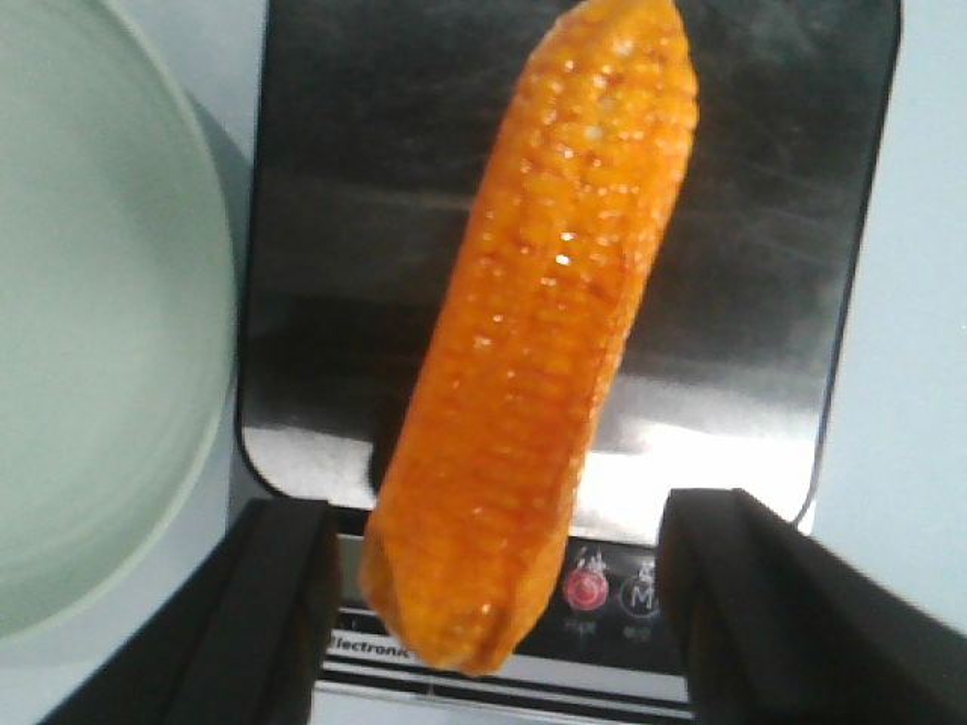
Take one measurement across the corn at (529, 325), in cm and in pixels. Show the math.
Physical size ≈ 3.4 cm
Endpoints: (446, 299), (620, 354)
Apparent size = √((620 - 446)² + (354 - 299)²) = 182 px
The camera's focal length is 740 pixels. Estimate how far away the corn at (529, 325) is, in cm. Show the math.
Distance = focal length · physical size / apparent size = 740 · 3.4 / 182 = 13.8 cm
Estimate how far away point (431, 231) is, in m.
0.169
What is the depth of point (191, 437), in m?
0.198
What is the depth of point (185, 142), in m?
0.186
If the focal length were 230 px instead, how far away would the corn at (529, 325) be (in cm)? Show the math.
Distance = focal length · physical size / apparent size = 230 · 3.4 / 182 = 4.3 cm
